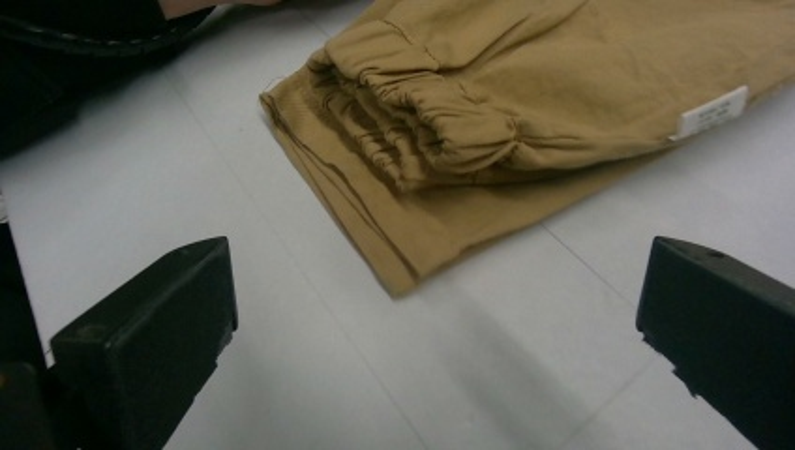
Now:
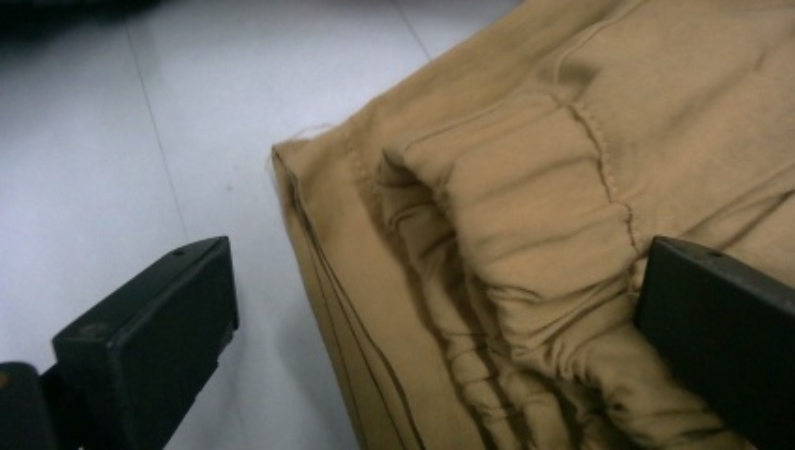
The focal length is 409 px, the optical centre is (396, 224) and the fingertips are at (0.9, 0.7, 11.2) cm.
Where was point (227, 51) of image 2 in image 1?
[225, 67]
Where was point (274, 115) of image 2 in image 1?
[257, 88]
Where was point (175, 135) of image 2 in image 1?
[205, 113]
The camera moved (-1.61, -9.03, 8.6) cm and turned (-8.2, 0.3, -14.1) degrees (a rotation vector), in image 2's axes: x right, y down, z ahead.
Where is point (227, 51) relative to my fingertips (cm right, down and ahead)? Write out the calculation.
In image 1: (225, 67)
Lens distortion: small
Without the rotation = (225, 67) rotated by (8.2, -0.3, 14.1) degrees = (264, -46)
Parallax in y = -46 − 51 = -97 px
Pixels from centre = -46 − 224 = -270 px
Depth = (focal length × move down − pixels from centre × move ahead) ÷ parallax = (409 × (-9.03) − (-270) × 8.6) ÷ (-97) = (-3693.27 − (-2322)) ÷ (-97) = -1371.27 ÷ (-97) = 14.1 cm
Right of the camera = (x − centre x) × depth ÷ focal length = (227 − 396) × 14.1 ÷ 409 = -5.8 cm
Down from the camera = (y − centre y) × depth ÷ focal length = (51 − 224) × 14.1 ÷ 409 = -6.0 cm
Offset = (right, down, depth) − fingertips = (-5.8, -6.0, 14.1) − (0.9, 0.7, 11.2) = (-6.7, -6.7, 2.9) cm
Between the fingers? no
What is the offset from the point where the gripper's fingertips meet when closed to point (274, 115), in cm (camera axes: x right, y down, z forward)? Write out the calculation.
In image 1: (257, 88)
Lens distortion: small
Without the rotation = (257, 88) rotated by (8.2, -0.3, 14.1) degrees = (293, -14)
Parallax in y = -14 − 115 = -129 px
Pixels from centre = -14 − 224 = -238 px
Depth = (focal length × move down − pixels from centre × move ahead) ÷ parallax = (409 × (-9.03) − (-238) × 8.6) ÷ (-129) = (-3693.27 − (-2046.8)) ÷ (-129) = -1646.47 ÷ (-129) = 12.8 cm
Right of the camera = (x − centre x) × depth ÷ focal length = (274 − 396) × 12.8 ÷ 409 = -3.8 cm
Down from the camera = (y − centre y) × depth ÷ focal length = (115 − 224) × 12.8 ÷ 409 = -3.4 cm
Offset = (right, down, depth) − fingertips = (-3.8, -3.4, 12.8) − (0.9, 0.7, 11.2) = (-4.7, -4.1, 1.6) cm
Between the fingers? no
